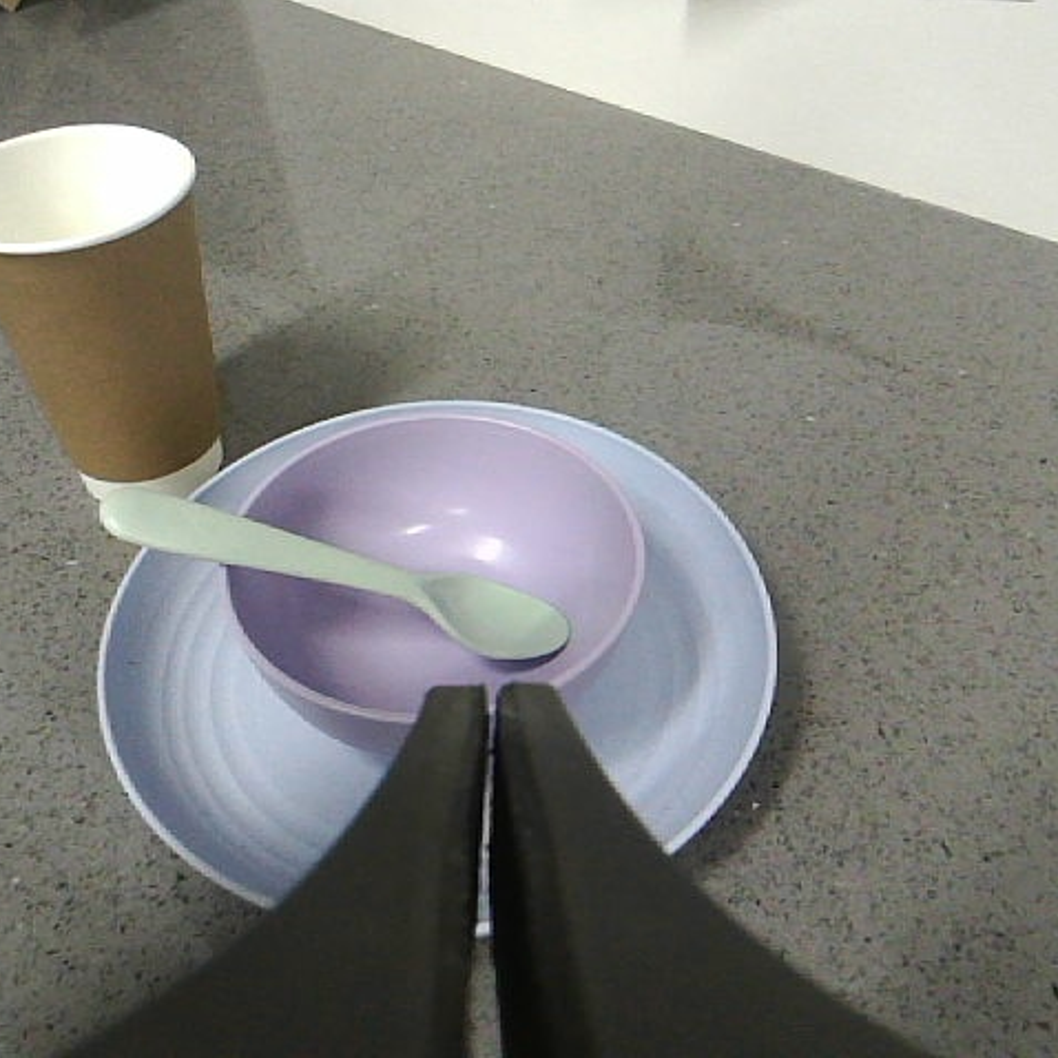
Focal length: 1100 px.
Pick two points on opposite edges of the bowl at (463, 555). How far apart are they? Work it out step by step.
True size ~ 13.3 cm
Endpoints: (230, 608), (634, 518)
Size in pixels = sqrt((634 - 230)**2 + (608 - 518)**2) = 414 px
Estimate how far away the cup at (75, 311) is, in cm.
43.5
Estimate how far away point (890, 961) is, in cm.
31.8
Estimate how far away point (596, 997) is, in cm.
6.4
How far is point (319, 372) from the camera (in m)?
0.530
